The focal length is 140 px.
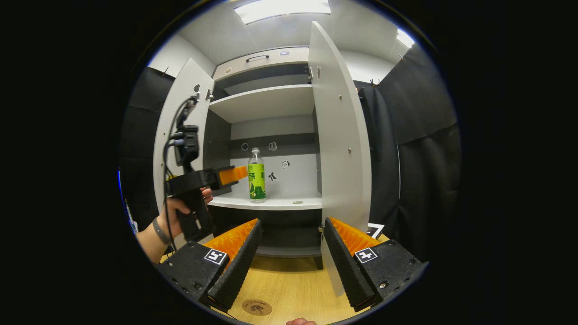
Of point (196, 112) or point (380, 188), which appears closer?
point (196, 112)

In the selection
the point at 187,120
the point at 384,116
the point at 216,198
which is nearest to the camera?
the point at 187,120

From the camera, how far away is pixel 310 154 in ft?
2.354

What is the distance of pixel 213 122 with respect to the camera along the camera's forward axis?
57.0 centimetres

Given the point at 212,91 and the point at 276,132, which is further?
the point at 276,132

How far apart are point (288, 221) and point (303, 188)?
22.5cm

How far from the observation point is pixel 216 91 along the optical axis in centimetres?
49.5

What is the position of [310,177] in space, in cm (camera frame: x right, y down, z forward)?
(11.5, 2.3, 72.6)

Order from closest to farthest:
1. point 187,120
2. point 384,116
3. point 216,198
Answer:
point 187,120, point 216,198, point 384,116

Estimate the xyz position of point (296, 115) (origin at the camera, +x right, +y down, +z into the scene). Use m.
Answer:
(0.040, -0.371, 0.712)

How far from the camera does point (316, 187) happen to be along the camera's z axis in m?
0.725

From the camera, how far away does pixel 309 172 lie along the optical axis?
72.6 centimetres

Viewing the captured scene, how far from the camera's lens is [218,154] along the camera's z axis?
66.4cm

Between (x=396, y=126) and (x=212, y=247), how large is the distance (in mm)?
1289

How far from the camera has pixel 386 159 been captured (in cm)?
84.3

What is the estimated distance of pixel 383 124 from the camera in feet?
2.696

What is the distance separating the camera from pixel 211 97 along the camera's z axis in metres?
0.472

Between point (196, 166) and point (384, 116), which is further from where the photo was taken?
point (384, 116)

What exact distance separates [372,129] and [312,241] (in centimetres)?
93.7

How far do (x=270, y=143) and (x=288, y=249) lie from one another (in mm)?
612

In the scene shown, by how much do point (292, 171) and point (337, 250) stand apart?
0.651 m

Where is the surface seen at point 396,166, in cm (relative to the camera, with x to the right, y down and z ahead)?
(86.8, -6.5, 83.1)

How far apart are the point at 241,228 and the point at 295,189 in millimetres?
625
